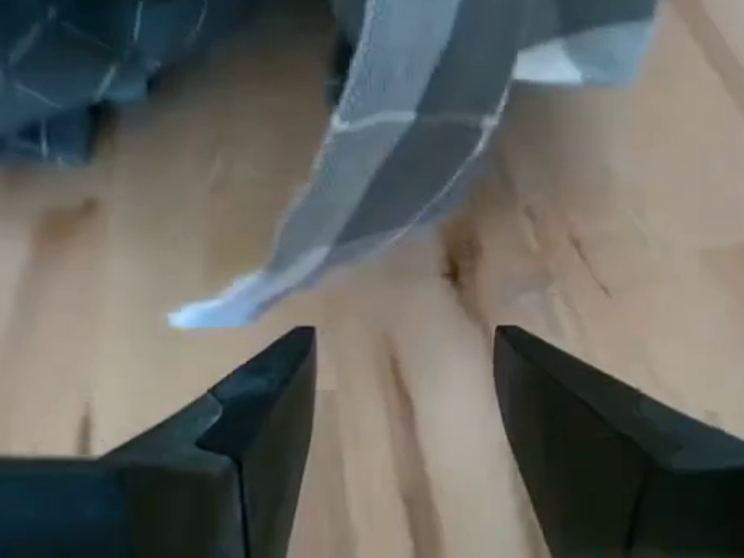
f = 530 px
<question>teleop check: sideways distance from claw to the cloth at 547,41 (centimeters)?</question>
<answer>Right 4.2 centimeters.</answer>
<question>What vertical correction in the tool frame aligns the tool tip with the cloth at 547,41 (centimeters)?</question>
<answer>Up 6.4 centimeters.</answer>
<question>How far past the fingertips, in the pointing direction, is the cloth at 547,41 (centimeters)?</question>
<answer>~6.5 centimeters.</answer>
